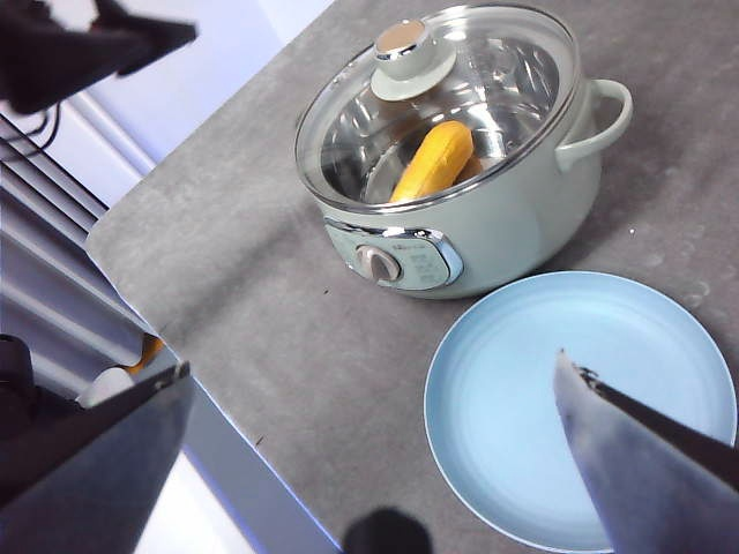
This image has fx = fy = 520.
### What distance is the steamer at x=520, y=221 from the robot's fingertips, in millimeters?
272 millimeters.

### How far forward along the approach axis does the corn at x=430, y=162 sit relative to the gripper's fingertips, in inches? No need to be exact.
14 inches.

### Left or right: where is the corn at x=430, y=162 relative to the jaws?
Right.

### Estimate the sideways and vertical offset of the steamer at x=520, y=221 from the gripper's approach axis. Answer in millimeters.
103 millimeters to the right; 27 millimeters down.

